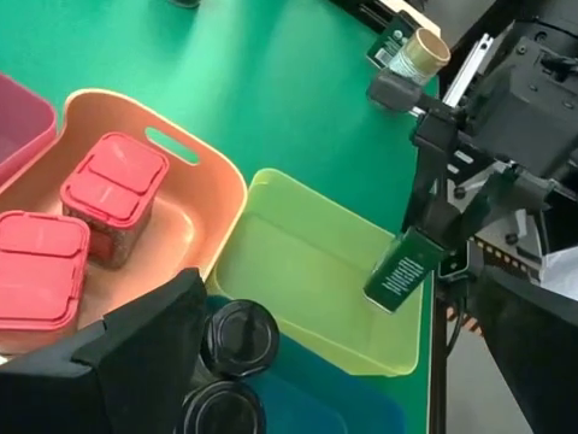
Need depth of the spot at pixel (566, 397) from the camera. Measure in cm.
It's 7.0 cm away.
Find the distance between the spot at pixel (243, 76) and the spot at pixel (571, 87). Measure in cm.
It comes to 36.4 cm.
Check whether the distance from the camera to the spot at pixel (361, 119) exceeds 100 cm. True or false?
False
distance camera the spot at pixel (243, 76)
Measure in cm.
Depth: 48.4 cm.
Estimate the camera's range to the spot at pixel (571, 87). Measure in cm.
That's 20.5 cm.
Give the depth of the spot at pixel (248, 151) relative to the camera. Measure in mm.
Close to 431 mm.
